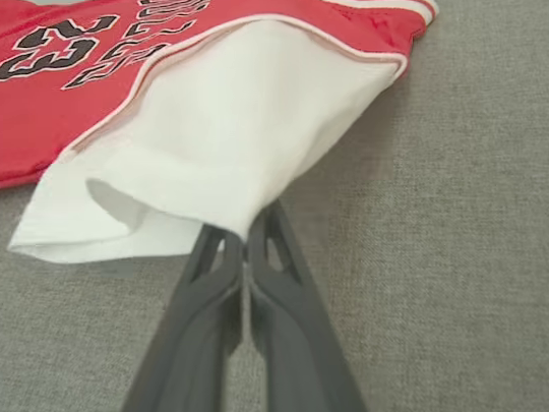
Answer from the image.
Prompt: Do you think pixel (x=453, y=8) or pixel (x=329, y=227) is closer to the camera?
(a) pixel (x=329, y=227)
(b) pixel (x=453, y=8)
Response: a

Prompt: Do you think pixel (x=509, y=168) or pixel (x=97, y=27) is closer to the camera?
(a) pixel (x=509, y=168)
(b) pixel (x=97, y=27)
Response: a

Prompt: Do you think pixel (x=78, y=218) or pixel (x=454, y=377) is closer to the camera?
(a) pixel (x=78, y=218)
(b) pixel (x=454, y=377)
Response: b

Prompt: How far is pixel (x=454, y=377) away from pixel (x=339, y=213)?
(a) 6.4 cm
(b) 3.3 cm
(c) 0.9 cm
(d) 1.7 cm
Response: a

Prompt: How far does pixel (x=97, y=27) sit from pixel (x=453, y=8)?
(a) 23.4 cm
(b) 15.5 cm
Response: a

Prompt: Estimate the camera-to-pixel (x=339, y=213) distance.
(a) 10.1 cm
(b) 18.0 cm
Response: b

